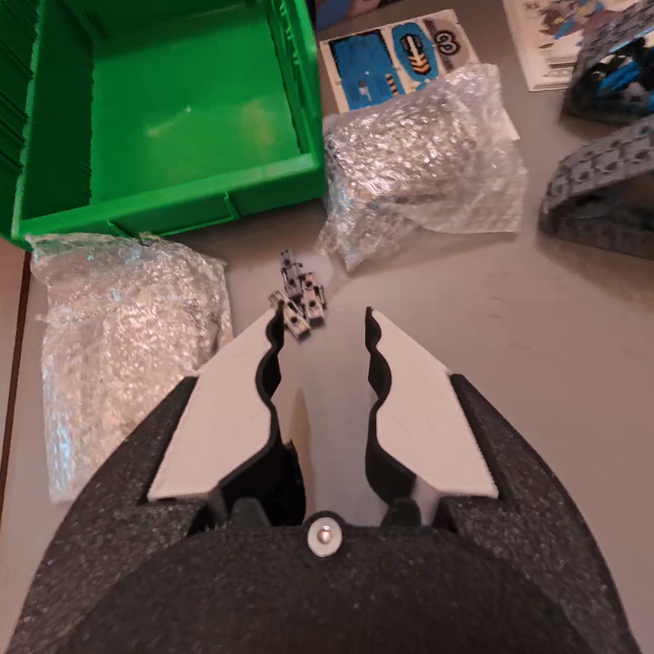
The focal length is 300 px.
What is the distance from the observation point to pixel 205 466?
0.215 ft

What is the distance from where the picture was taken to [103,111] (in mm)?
298

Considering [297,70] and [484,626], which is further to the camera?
[297,70]

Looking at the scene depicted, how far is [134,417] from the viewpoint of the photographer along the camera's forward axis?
0.602ft

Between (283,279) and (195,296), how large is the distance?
6.2cm

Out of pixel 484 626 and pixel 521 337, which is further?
pixel 521 337

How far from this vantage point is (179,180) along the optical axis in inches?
10.36

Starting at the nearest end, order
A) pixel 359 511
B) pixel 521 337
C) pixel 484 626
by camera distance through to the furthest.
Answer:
1. pixel 484 626
2. pixel 359 511
3. pixel 521 337

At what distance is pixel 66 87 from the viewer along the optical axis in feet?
0.90

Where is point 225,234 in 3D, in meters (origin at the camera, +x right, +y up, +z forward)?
(-0.080, 0.072, 0.244)

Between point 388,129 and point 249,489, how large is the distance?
0.22 metres

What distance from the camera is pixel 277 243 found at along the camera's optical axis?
238 millimetres

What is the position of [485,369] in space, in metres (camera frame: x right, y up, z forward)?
(0.102, -0.028, 0.194)

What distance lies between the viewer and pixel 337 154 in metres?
0.20

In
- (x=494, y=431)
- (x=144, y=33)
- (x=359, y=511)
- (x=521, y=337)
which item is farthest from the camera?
(x=144, y=33)

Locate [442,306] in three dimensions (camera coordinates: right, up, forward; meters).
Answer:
(0.079, 0.013, 0.210)

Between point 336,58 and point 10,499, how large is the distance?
0.43 metres

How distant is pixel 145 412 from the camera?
0.18m

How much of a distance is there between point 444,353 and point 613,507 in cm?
12.0

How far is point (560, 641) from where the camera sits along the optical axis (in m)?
0.04

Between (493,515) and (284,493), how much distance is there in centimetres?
15.1

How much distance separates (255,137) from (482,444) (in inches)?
11.57
